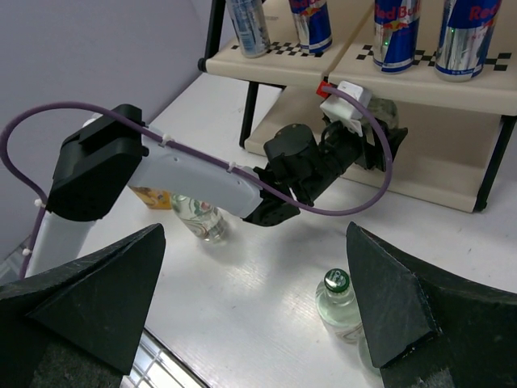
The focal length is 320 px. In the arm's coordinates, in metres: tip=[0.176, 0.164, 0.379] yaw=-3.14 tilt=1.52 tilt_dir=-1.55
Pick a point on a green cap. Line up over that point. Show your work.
Green cap: at (336, 280)
Where the gripper would land: (338, 363)
Error right in the picture ≈ 0.022 m
Error up in the picture ≈ 0.053 m
Picture right, in the arm's axes = (cos(yaw), sin(yaw)) = (cos(-3.14), sin(-3.14)) = (-1.000, -0.002)
Picture up, in the arm's axes = (-sin(yaw), cos(yaw)) = (0.002, -1.000)
Move = error right × picture right + error up × picture up = 0.022 × (-1.000, -0.002) + 0.053 × (0.002, -1.000) = (-0.022, -0.053) m
New position = tip + move = (0.176, 0.164) + (-0.022, -0.053) = (0.154, 0.111) m
Length of the move = √((-0.022)² + (-0.053)²) = 0.057 m
Already lined up (within 0.02 m)? 0.057 ≥ 0.02, so no
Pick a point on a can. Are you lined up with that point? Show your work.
Can: at (469, 20)
Where the gripper would land: (338, 363)
Error right in the picture ≈ 0.199 m
Error up in the picture ≈ 0.265 m
Picture right, in the arm's axes = (cos(yaw), sin(yaw)) = (cos(-3.14), sin(-3.14)) = (-1.000, -0.002)
Picture up, in the arm's axes = (-sin(yaw), cos(yaw)) = (0.002, -1.000)
Move = error right × picture right + error up × picture up = 0.199 × (-1.000, -0.002) + 0.265 × (0.002, -1.000) = (-0.198, -0.265) m
New position = tip + move = (0.176, 0.164) + (-0.198, -0.265) = (-0.022, -0.101) m
Length of the move = √((-0.198)² + (-0.265)²) = 0.331 m
Lined up (within 0.02 m)? 0.331 ≥ 0.02, so no
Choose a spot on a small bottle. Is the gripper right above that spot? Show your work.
Small bottle: at (203, 218)
Where the gripper would land: (338, 363)
Error right in the picture ≈ -0.196 m
Error up in the picture ≈ 0.221 m
Picture right, in the arm's axes = (cos(yaw), sin(yaw)) = (cos(-3.14), sin(-3.14)) = (-1.000, -0.002)
Picture up, in the arm's axes = (-sin(yaw), cos(yaw)) = (0.002, -1.000)
Move = error right × picture right + error up × picture up = -0.196 × (-1.000, -0.002) + 0.221 × (0.002, -1.000) = (0.196, -0.221) m
New position = tip + move = (0.176, 0.164) + (0.196, -0.221) = (0.372, -0.057) m
Length of the move = √(0.196² + (-0.221)²) = 0.295 m
Lined up (within 0.02 m)? 0.295 ≥ 0.02, so no
